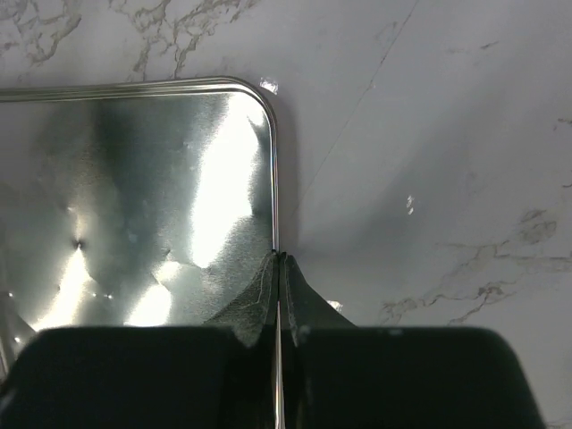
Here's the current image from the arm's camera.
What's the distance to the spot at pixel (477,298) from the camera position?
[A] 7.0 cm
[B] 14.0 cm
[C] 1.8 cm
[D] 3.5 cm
B
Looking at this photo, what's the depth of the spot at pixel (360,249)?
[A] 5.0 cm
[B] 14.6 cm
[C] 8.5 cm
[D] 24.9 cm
B
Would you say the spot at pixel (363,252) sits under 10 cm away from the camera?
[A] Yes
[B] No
B
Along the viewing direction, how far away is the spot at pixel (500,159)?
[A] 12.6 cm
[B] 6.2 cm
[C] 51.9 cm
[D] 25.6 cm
A
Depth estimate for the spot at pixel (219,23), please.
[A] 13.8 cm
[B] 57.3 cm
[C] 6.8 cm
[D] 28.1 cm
A
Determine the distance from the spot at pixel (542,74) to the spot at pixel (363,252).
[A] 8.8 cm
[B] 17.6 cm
A
